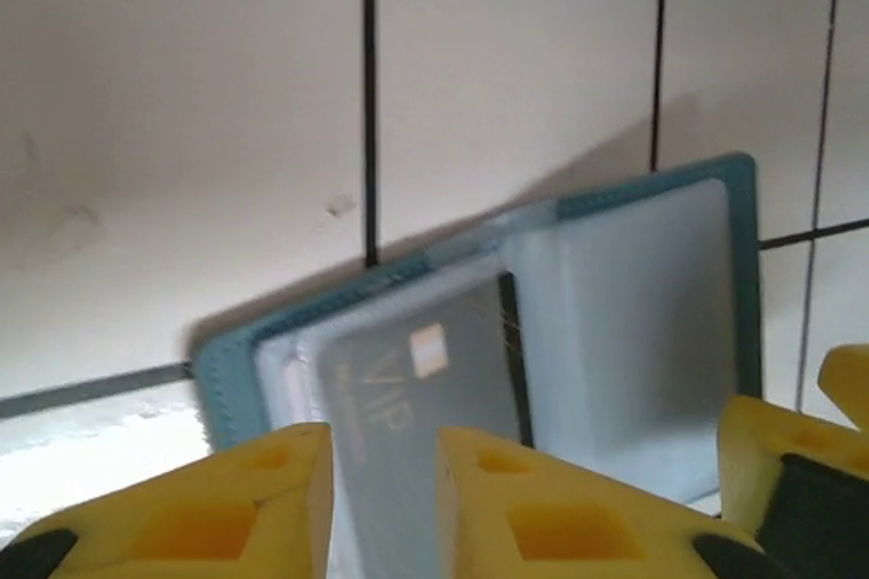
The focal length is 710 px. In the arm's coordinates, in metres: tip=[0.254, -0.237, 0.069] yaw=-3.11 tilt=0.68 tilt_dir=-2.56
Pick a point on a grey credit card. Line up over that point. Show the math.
Grey credit card: at (442, 366)
Going straight down, the gripper lands at: (224, 345)
Error right in the picture ≈ 0.052 m
Error up in the picture ≈ -0.014 m
Picture right, in the arm's axes = (cos(yaw), sin(yaw)) = (cos(-3.11), sin(-3.11)) = (-1.000, -0.032)
Picture up, in the arm's axes = (-sin(yaw), cos(yaw)) = (0.032, -1.000)
Move = error right × picture right + error up × picture up = 0.052 × (-1.000, -0.032) + (-0.014) × (0.032, -1.000) = (-0.052, 0.012) m
New position = tip + move = (0.254, -0.237) + (-0.052, 0.012) = (0.202, -0.225) m
Distance to move = √((-0.052)² + 0.012²) = 0.053 m
Already lined up (within 0.02 m)? 0.053 ≥ 0.02, so no
